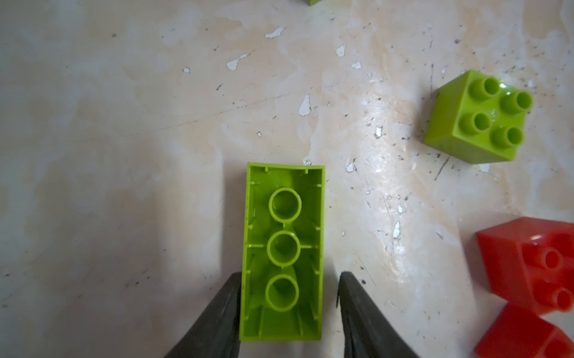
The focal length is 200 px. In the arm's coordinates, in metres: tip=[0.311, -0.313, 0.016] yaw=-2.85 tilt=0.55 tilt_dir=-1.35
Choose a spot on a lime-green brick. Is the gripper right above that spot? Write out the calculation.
Lime-green brick: at (481, 109)
Going straight down, the gripper lands at: (289, 284)
Offset right in the image ≈ 0.091 m
Offset up in the image ≈ 0.076 m
Image right, in the arm's axes = (cos(yaw), sin(yaw)) = (cos(-2.85), sin(-2.85)) = (-0.958, -0.287)
Image up, in the arm's axes = (-sin(yaw), cos(yaw)) = (0.287, -0.958)
Move = offset right · image right + offset up · image up = 0.091 · (-0.958, -0.287) + 0.076 · (0.287, -0.958) = (-0.065, -0.099) m
New position = tip + move = (0.311, -0.313) + (-0.065, -0.099) = (0.246, -0.412) m
Length of the move = √((-0.065)² + (-0.099)²) = 0.118 m
Lined up (within 0.02 m)? 0.118 ≥ 0.02, so no
